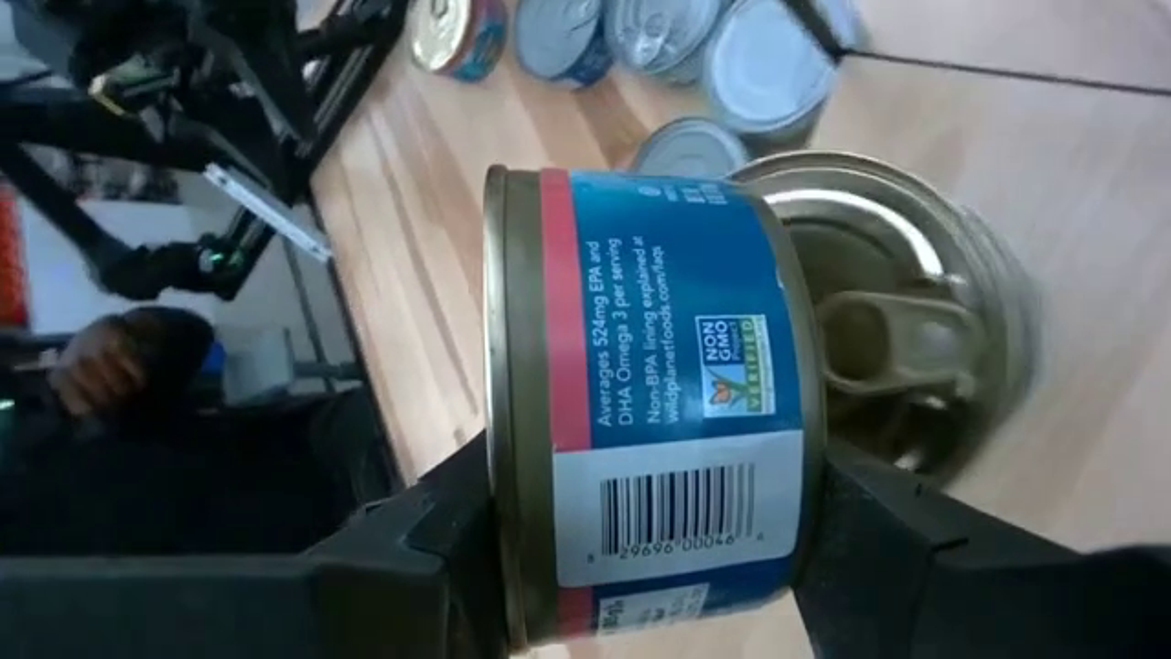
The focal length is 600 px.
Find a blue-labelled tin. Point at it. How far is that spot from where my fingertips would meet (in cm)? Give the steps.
Where the fingertips would meet: at (652, 435), depth ≈ 10.9 cm
Blue-labelled tin: at (639, 396), depth ≈ 7.6 cm
Forward = object depth − fingertip depth = 7.6 − 10.9 = -3.3 cm
Right of the fingertips ≈ -0.5 cm
Down from the fingertips ≈ -1.1 cm
Straight-line distance = √(forward² + right² + down²) = √((-3.3)² + (-0.5)² + (-1.1)²) = 3.5 cm
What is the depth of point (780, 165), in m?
0.194
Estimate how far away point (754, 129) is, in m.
0.328
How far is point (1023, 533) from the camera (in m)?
0.064
